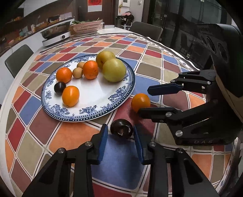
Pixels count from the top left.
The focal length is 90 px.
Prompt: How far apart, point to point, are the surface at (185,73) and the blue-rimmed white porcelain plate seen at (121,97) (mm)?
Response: Approx. 122 millimeters.

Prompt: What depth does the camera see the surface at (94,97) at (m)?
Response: Approx. 0.166 meters.

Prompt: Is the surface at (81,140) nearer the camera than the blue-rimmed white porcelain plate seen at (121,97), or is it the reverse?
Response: The surface at (81,140).

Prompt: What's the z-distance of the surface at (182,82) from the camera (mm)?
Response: Approx. 115 millimeters.

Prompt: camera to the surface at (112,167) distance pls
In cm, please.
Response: Approx. 10.0 centimeters.

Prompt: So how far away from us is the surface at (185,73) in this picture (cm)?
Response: Approx. 12.8 centimeters.

